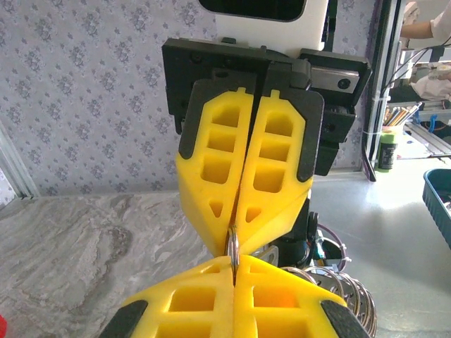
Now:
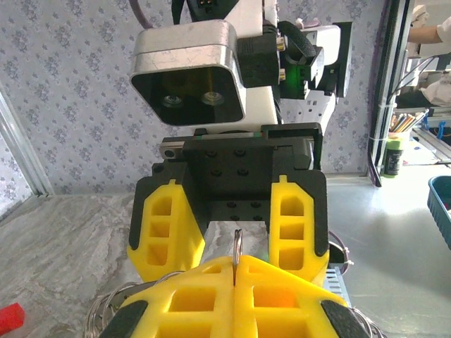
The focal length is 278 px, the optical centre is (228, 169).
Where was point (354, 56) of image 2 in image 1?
[347, 49]
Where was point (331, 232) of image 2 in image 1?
[327, 228]
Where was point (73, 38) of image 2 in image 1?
[55, 31]
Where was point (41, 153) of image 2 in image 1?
[25, 154]
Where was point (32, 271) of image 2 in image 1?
[15, 278]
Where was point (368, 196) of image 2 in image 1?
[363, 191]
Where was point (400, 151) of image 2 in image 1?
[394, 145]
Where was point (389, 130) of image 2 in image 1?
[382, 124]
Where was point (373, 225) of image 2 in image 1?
[369, 220]
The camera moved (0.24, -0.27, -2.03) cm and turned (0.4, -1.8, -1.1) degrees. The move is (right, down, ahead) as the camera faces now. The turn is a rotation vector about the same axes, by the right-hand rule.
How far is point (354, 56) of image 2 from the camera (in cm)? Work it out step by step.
Same point in image 1: (347, 49)
Lens distortion: small
Corrected for the turn = (347, 49) rotated by (-0.4, 1.8, 1.1) degrees = (359, 52)
Disparity in x = 359 - 354 = 5 px, too small to triangulate
Estimated depth ≈ 64.6 cm
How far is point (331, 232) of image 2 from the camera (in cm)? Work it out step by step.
Same point in image 1: (327, 228)
Lens distortion: small
Corrected for the turn = (327, 228) rotated by (-0.4, 1.8, 1.1) degrees = (336, 233)
Disparity in x = 336 - 331 = 5 px, too small to triangulate
Estimated depth ≈ 58.7 cm
